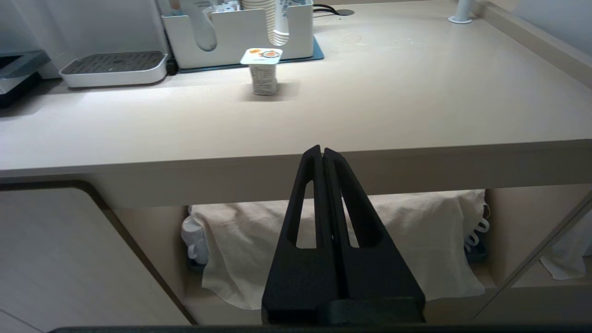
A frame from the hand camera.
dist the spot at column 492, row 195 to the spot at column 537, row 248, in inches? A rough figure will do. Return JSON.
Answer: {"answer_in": 6}
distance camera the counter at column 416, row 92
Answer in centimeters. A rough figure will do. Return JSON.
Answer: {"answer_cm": 51}
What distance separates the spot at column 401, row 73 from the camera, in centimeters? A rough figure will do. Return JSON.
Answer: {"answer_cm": 56}
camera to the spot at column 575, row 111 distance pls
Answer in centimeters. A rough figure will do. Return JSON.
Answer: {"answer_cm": 46}
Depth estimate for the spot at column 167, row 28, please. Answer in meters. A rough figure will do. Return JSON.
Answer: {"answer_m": 0.55}
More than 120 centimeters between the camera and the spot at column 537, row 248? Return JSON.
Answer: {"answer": false}
